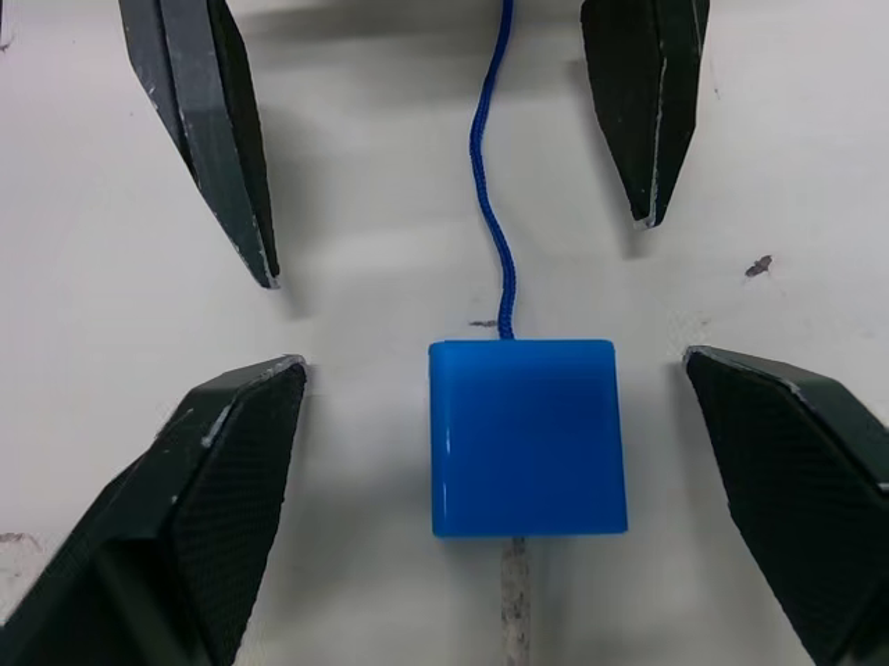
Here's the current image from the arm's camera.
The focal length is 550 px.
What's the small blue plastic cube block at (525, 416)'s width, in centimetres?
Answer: 2.9 cm
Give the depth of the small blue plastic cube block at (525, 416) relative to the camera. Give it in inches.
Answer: 3.3 in
